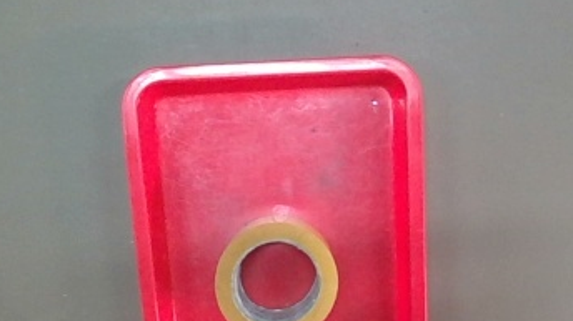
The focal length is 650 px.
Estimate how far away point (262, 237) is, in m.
0.588
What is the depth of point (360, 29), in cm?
58.1
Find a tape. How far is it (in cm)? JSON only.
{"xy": [229, 283], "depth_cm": 58.0}
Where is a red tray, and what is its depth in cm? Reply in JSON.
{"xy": [145, 246], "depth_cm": 59.0}
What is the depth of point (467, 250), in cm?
62.3
